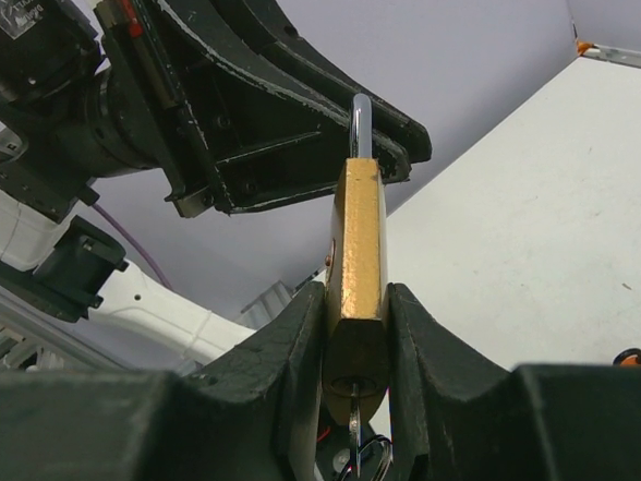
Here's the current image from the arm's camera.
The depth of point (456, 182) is thirty-two inches.
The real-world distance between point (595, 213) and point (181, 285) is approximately twenty-six inches.
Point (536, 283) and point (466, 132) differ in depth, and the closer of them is point (536, 283).
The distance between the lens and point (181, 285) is thirty-two inches.
